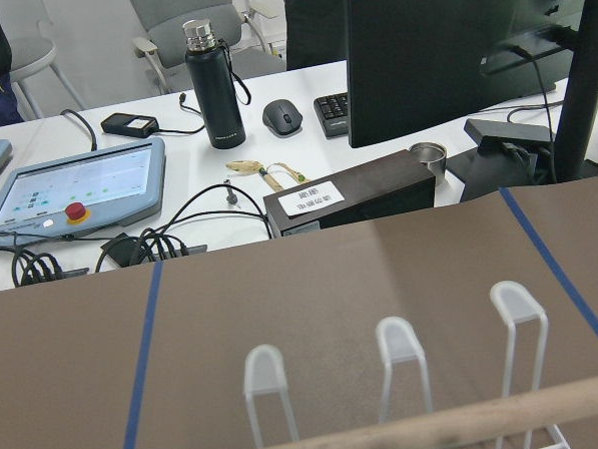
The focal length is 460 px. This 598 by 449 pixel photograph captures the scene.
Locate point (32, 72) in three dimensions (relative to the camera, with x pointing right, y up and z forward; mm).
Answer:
(-922, 526, 1600)

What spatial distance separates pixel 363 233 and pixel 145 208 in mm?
388

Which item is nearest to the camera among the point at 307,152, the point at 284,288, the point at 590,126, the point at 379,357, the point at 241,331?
the point at 379,357

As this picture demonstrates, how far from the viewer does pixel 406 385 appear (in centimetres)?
37.7

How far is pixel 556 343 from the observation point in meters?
0.384

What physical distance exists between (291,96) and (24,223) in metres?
0.572

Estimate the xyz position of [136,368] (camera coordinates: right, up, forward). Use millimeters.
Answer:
(-148, -132, 425)

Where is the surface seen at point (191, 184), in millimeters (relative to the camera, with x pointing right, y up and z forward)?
(-188, 69, 812)

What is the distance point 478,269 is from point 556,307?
0.245ft

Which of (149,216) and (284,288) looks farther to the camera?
(149,216)

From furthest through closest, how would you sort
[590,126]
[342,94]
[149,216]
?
[342,94] → [149,216] → [590,126]

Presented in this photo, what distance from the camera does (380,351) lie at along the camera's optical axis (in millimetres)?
402

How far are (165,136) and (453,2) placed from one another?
2.091ft

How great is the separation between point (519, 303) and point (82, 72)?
241.1 cm

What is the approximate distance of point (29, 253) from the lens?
1.975 feet

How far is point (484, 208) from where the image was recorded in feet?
1.682

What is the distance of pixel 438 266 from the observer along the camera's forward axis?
46.3cm

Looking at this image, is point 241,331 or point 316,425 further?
point 241,331

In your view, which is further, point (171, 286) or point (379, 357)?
point (171, 286)

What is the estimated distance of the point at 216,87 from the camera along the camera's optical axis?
0.809m

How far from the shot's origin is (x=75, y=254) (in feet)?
2.339

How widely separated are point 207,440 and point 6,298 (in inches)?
12.17

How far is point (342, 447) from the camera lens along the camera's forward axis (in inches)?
6.96
